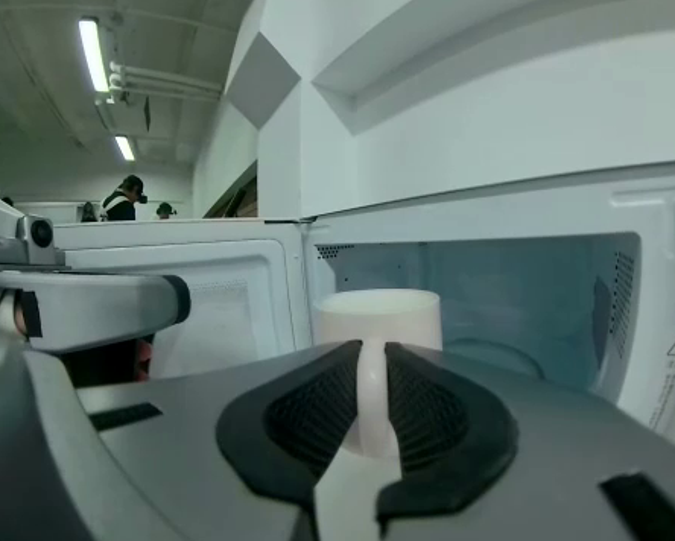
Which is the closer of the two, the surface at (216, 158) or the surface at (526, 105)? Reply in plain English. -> Going with the surface at (526, 105).
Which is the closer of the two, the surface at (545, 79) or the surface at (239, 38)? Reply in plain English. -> Going with the surface at (545, 79).
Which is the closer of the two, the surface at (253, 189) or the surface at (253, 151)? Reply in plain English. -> Going with the surface at (253, 151).
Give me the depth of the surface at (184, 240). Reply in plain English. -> Looks like 21.0 cm.
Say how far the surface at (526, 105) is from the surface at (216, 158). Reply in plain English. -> The distance is about 271.1 cm.
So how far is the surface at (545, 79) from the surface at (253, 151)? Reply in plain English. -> Estimated: 134.4 cm.
